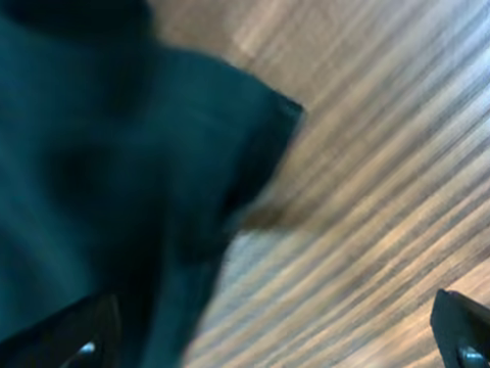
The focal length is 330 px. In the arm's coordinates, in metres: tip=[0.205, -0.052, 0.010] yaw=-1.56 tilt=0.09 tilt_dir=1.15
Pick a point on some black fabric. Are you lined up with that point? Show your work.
Black fabric: pixel (125, 136)
Where the gripper would land: (289, 253)
Error right in the image: about -0.053 m
Error up in the image: about 0.042 m
Image right, in the arm's axes = (cos(yaw), sin(yaw)) = (cos(-1.56), sin(-1.56)) = (0.011, -1.000)
Image up, in the arm's axes = (-sin(yaw), cos(yaw)) = (1.000, 0.011)
Move = error right * image right + error up * image up = -0.053 * (0.011, -1.000) + 0.042 * (1.000, 0.011) = (0.041, 0.053) m
Target = tip + move = (0.205, -0.052) + (0.041, 0.053) = (0.246, 0.001) m
Length of the move = sqrt(0.041^2 + 0.053^2) = 0.067 m
Lined up (within 0.02 m)? 0.067 >= 0.02, so no
